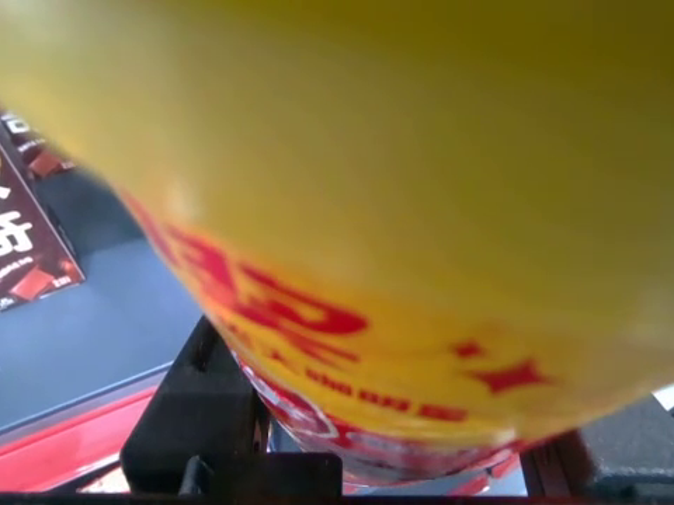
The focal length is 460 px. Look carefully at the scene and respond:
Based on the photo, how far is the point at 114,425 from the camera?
28.6 cm

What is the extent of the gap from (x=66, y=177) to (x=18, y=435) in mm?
234

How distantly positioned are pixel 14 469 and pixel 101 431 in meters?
0.049

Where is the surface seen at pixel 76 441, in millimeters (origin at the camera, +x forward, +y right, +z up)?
(281, -159, -115)

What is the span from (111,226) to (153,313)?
0.099 meters

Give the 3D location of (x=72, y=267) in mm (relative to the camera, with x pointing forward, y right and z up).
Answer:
(331, -189, -11)

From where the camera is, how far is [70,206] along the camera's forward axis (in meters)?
0.395

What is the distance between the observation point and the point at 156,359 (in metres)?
0.309

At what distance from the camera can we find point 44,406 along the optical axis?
0.285 meters

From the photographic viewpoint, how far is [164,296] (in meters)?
0.342

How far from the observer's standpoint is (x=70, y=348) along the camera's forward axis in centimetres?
31.1

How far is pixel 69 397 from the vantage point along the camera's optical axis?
28.9 cm

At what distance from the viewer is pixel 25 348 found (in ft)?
1.017

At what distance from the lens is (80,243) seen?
371 millimetres

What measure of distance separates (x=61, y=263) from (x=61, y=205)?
9.6 centimetres

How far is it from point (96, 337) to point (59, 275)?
0.176 feet

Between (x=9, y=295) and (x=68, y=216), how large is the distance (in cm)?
9.2

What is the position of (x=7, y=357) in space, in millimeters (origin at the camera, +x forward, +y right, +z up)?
(305, -218, -69)
